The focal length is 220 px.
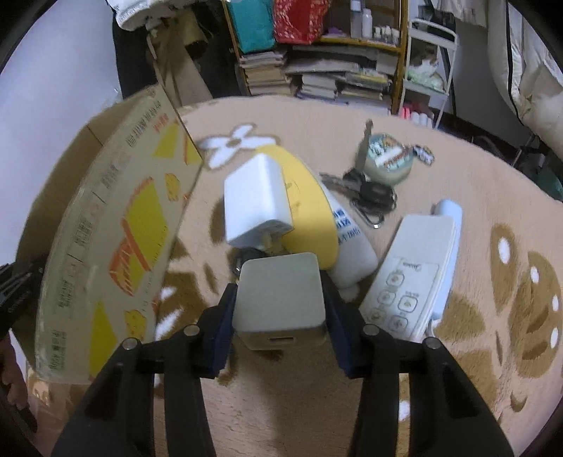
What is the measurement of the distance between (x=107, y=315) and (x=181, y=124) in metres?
0.181

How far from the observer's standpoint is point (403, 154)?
0.188m

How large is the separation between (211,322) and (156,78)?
1036 mm

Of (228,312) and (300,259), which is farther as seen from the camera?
(300,259)

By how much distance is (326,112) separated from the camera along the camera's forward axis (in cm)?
27.4

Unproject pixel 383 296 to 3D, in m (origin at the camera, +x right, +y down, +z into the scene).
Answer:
(0.068, 0.043, 0.129)

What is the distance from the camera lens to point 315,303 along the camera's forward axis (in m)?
0.099

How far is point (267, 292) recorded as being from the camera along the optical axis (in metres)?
0.106

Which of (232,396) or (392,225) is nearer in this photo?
(232,396)

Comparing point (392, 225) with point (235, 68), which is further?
point (235, 68)

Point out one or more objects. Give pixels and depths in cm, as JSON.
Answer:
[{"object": "round tin", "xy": [387, 158], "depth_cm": 18.7}, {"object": "white remote", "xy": [408, 278], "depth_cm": 12.5}, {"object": "bigger white adapter", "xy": [255, 197], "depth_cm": 15.3}, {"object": "small grey-white charger cube", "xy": [280, 299], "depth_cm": 10.3}]

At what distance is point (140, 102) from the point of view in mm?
122

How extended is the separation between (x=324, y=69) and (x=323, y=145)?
0.735 meters

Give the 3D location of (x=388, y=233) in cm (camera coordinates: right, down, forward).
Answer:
(9.2, 0.1, 17.1)

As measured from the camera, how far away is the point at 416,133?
0.236 m

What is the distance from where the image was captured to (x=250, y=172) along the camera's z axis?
16.3cm

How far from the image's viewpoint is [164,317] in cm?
15.8
